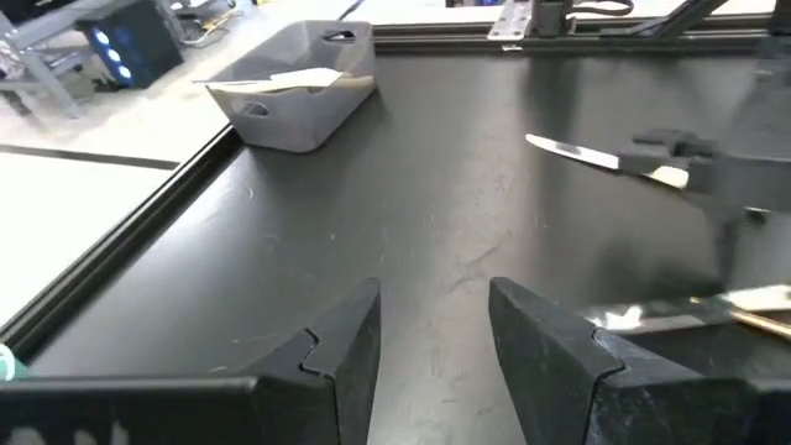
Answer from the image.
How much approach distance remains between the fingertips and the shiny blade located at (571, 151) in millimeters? 307 mm
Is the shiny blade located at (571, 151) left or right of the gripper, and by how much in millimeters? 162 mm right
